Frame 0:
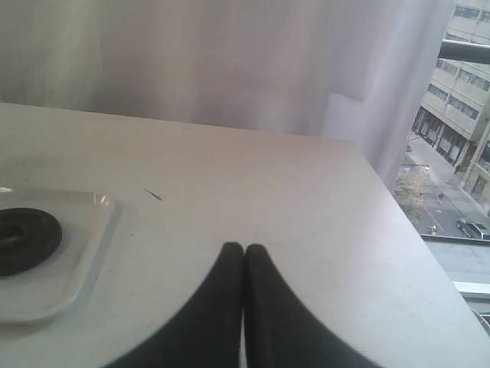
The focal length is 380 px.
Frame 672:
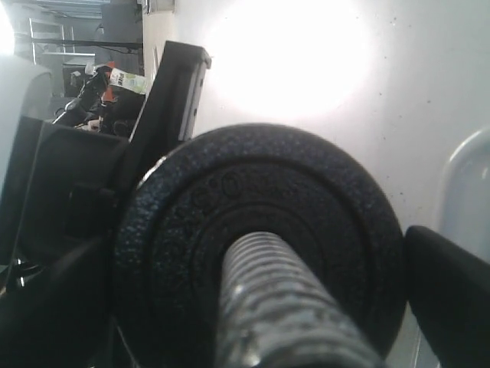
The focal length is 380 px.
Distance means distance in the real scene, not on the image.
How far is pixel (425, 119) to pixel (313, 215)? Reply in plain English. About 3.7 in apart.
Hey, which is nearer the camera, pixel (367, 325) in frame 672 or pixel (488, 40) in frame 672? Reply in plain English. The nearer one is pixel (367, 325) in frame 672.
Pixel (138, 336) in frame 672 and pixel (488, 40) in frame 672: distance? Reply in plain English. About 5.9 in.
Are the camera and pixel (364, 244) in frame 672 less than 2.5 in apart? no
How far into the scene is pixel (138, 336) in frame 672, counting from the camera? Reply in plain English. I'd say 3.7 in.
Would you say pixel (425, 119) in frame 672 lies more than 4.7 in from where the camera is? yes
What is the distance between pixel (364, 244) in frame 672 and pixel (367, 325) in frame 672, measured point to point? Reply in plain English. About 0.8 in.
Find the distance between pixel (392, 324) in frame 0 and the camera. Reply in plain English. That's 14.3 in.
